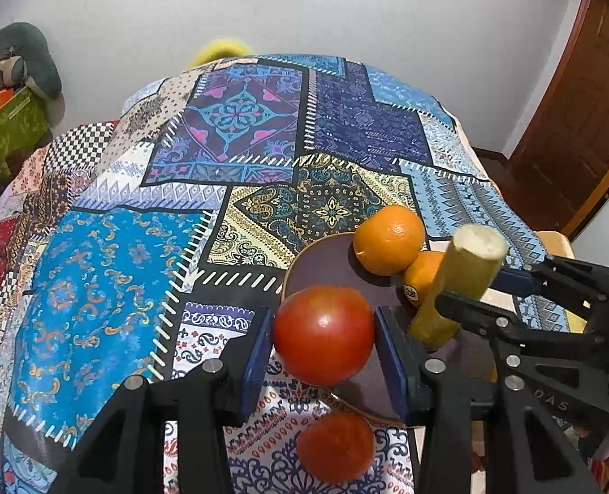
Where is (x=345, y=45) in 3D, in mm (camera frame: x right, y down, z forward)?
(174, -954, 1041)

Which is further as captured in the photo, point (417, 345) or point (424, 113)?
point (424, 113)

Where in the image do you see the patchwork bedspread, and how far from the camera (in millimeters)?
[114,277], 206 millimeters

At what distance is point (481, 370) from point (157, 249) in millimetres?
311

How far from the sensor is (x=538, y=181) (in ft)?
4.680

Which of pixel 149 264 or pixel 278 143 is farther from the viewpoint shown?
pixel 278 143

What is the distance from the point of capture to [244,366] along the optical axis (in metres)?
0.080

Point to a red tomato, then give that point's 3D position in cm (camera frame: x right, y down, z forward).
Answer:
[323,334], at (0.7, 3.2, 9.8)

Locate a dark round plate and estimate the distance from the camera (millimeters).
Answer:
[324,263], 238 millimeters

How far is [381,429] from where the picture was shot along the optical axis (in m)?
0.155

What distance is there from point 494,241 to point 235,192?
0.257m

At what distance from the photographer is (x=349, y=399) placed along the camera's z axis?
14.9cm

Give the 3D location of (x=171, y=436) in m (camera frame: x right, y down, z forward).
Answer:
(-0.089, 0.123, 0.133)

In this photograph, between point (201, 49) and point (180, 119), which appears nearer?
point (180, 119)

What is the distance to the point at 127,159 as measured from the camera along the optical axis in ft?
0.991

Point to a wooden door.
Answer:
(593,111)

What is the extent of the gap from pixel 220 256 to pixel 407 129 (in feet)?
1.196

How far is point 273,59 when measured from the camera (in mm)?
445

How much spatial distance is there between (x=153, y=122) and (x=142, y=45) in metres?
0.914

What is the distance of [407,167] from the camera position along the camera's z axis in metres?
0.368

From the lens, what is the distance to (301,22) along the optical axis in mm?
916
